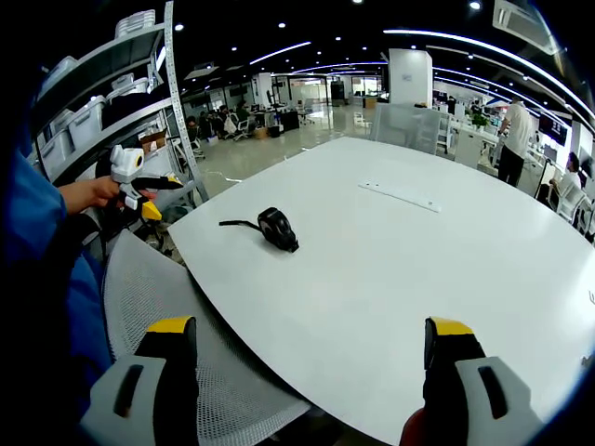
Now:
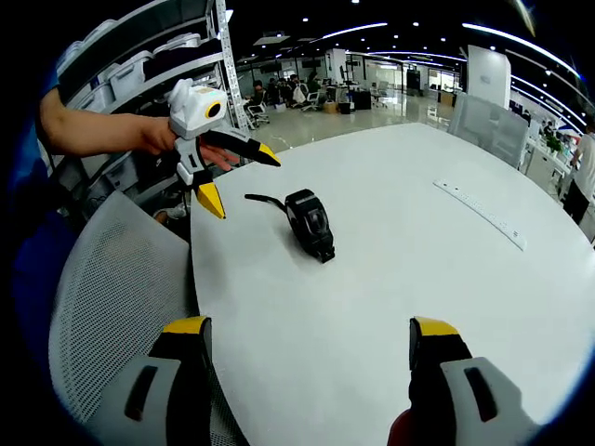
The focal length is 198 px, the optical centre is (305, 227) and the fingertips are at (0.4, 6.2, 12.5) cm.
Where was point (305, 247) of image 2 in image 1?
[277, 244]
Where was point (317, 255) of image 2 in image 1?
[287, 248]
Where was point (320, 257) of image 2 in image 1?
[290, 248]
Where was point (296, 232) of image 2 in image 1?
[268, 238]
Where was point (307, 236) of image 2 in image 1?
[278, 236]
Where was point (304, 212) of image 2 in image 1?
[275, 221]
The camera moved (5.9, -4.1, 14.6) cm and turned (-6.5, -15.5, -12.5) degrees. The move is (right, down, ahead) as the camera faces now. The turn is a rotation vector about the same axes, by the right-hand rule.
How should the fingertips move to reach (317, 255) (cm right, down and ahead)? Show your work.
Match in image 1: (287, 248)
Lens distortion: small
Without the rotation = (287, 248) rotated by (6.5, 15.5, 12.5) degrees = (339, 227)
Shift in y = 227 - 255 = -28 px
Pixels from centre = 227 - 227 = 0 px
Depth = (focal length · move down - pixels from centre · move ahead) / shift = (198 · (-4.1) - 0 · 14.6) / (-28) = (-811.8 - 0) / (-28) = -811.8 / (-28) = 29.0 cm
Right of the camera = (x - centre x) · depth / focal length = (317 - 305) · 29.0 / 198 = 1.8 cm
Down from the camera = (y - centre y) · depth / focal length = (255 - 227) · 29.0 / 198 = 4.1 cm
Offset = (right, down, depth) - fingertips = (1.8, 4.1, 29.0) - (0.4, 6.2, 12.5) = (1.4, -2.1, 16.5) cm
If I closed now, would that point be between the fingertips? no
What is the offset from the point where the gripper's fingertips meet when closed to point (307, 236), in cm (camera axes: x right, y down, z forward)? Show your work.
Match in image 1: (278, 236)
Lens distortion: small
Without the rotation = (278, 236) rotated by (6.5, 15.5, 12.5) degrees = (333, 213)
Shift in x = 333 - 307 = 26 px
Pixels from centre = 333 - 305 = 28 px
Depth = (focal length · move right - pixels from centre · move ahead) / shift = (198 · 5.9 - 28 · 14.6) / 26 = (1168.2 - 408.8) / 26 = 759.4 / 26 = 29.2 cm
Right of the camera = (x - centre x) · depth / focal length = (307 - 305) · 29.2 / 198 = 0.3 cm
Down from the camera = (y - centre y) · depth / focal length = (236 - 227) · 29.2 / 198 = 1.3 cm
Offset = (right, down, depth) - fingertips = (0.3, 1.3, 29.2) - (0.4, 6.2, 12.5) = (-0.1, -4.9, 16.7) cm
If I closed now, would that point be between the fingertips? no
